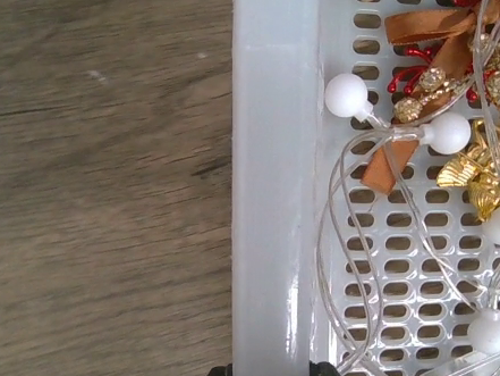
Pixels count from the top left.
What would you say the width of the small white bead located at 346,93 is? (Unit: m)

0.015m.

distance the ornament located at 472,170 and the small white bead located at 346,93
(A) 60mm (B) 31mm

(A) 60mm

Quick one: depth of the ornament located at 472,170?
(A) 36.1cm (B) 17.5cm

(B) 17.5cm

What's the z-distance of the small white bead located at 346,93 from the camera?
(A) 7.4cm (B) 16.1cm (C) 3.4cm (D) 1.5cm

(B) 16.1cm

